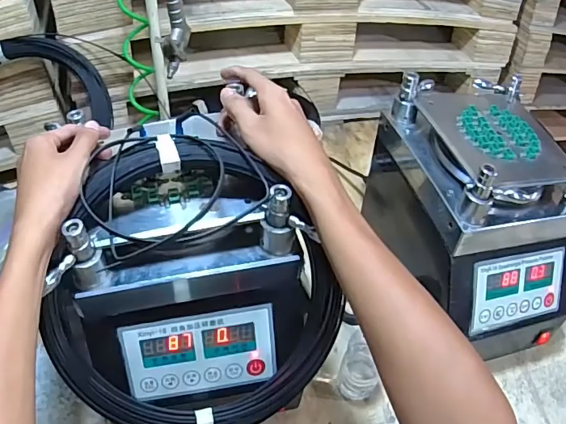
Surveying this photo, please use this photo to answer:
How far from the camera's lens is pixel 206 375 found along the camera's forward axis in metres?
0.475

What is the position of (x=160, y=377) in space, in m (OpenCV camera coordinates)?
(-0.120, 0.164, 0.463)

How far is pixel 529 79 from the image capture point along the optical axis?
1162 millimetres

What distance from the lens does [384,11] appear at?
961 mm

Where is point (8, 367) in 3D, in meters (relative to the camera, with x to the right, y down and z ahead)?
(-0.184, 0.102, 0.285)

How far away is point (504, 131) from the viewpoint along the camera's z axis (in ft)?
1.807

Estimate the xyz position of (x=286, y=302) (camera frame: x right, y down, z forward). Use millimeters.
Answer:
(4, 89, 486)

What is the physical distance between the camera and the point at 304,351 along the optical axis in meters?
0.468

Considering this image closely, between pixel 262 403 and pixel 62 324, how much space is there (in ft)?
0.678

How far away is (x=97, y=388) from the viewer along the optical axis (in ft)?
1.362

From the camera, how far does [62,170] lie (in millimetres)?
389

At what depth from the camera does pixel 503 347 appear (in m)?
0.635

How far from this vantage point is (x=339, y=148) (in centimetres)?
93.6
